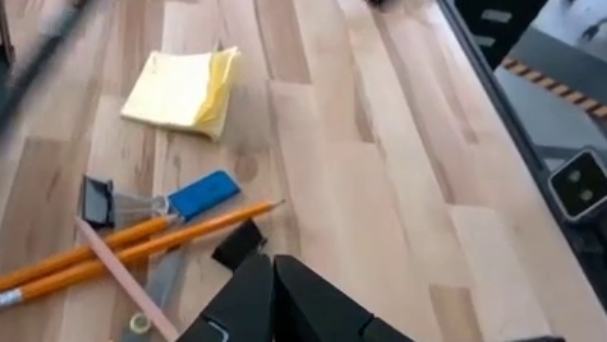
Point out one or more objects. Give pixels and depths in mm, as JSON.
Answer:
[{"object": "blue eraser", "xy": [201, 196], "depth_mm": 314}, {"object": "small black clip", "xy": [96, 201], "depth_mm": 285}]

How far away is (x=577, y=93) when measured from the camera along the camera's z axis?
2255 mm

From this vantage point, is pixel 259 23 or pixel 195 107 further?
pixel 259 23

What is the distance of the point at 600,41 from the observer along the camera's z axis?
8.642 ft

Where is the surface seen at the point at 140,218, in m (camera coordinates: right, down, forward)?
(-0.101, 0.029, 0.294)

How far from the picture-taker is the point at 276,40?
18.17 inches

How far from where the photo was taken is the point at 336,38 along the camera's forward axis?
49.1 cm

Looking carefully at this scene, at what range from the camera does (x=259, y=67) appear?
1.408 ft

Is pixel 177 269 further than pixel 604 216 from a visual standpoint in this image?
No

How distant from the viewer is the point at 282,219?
1.065 ft

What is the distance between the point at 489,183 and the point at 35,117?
0.347 m

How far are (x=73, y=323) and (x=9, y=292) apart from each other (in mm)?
38

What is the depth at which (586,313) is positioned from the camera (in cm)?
35.1

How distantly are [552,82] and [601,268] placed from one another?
2.097 metres

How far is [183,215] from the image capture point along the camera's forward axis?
11.87 inches

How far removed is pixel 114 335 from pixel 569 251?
1.075 feet

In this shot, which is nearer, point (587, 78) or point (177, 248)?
point (177, 248)

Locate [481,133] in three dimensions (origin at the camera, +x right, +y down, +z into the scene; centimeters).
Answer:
(15.3, -3.3, 45.6)
